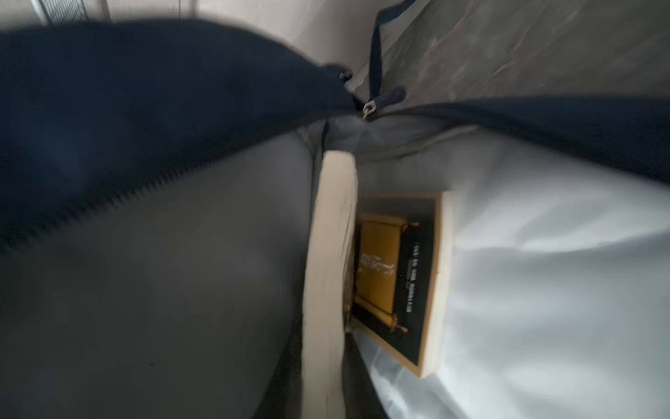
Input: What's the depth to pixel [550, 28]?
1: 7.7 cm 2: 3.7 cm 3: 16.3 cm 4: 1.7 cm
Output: 3
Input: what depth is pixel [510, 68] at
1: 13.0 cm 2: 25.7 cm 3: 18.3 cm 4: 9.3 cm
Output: 3
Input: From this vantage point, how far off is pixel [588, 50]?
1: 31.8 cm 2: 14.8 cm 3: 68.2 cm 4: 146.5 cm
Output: 2
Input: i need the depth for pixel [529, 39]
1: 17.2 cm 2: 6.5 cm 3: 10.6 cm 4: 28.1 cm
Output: 1
